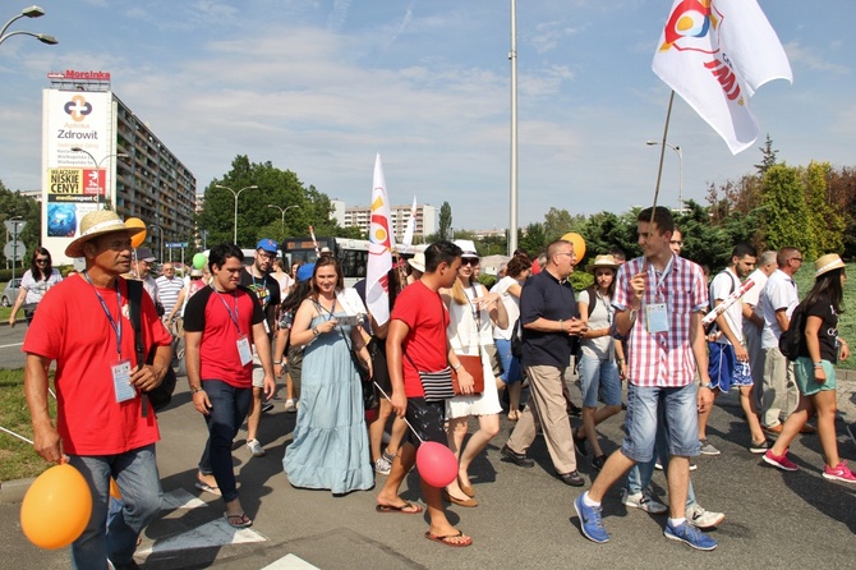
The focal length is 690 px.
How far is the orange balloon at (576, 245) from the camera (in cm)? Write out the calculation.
Edges: (566, 232), (582, 259)
Physical size ≈ 31.4 cm
Size in the image = √((582 − 566)² + (259 − 232)²) = 31 px
Depth = focal length × physical size / size in the image = 690 × 31.4 / 31 = 698.9 cm
